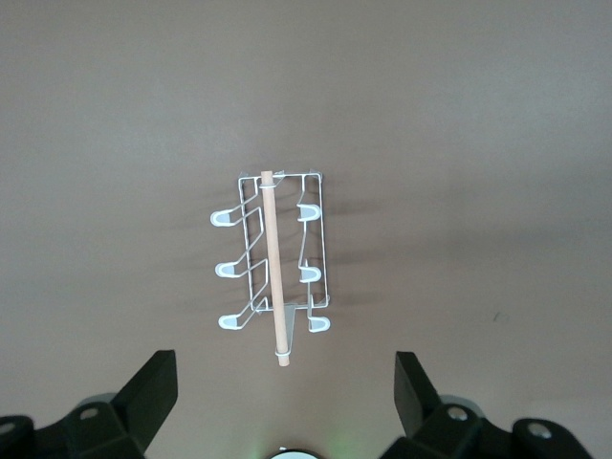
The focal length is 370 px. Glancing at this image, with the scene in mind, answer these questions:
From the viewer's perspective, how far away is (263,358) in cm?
67.4

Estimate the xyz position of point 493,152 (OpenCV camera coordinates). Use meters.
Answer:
(0.297, -0.130, 0.592)

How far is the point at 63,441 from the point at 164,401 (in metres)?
0.043

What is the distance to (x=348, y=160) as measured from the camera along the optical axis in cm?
59.7

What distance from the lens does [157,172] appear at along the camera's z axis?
1.986 ft

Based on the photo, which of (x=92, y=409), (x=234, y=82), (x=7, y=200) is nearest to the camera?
(x=92, y=409)

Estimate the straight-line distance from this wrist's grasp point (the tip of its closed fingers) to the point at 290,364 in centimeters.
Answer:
54.2

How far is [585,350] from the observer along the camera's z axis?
0.662m

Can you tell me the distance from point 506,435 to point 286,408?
659 millimetres

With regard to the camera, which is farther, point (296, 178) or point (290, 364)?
point (290, 364)

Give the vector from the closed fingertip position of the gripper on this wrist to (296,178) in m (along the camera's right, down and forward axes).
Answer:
(-0.009, -0.152, 0.439)

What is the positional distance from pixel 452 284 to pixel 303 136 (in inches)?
14.06

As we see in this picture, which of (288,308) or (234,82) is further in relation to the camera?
(288,308)

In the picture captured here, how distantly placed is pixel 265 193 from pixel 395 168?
0.854 ft

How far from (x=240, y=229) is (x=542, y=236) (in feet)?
1.669

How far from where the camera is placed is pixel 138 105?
584 millimetres

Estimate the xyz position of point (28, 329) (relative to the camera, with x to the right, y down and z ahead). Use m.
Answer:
(-0.510, 0.174, 0.667)

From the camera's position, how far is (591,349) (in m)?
0.661

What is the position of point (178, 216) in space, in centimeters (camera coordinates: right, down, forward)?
(-21.9, -2.9, 62.0)

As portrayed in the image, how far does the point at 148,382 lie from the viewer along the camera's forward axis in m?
0.124

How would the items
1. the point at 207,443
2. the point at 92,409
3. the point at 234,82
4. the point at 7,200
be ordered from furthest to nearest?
1. the point at 207,443
2. the point at 7,200
3. the point at 234,82
4. the point at 92,409

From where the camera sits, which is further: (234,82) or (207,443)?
(207,443)

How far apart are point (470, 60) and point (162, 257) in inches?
23.29

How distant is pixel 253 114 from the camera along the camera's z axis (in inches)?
23.00

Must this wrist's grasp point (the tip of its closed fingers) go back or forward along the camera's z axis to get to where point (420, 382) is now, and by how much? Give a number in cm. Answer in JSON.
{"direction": "back", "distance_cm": 4.0}

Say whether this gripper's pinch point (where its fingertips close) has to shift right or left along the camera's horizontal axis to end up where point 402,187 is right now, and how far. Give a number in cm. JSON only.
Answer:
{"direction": "right", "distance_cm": 16.2}

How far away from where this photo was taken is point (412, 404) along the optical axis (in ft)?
0.413
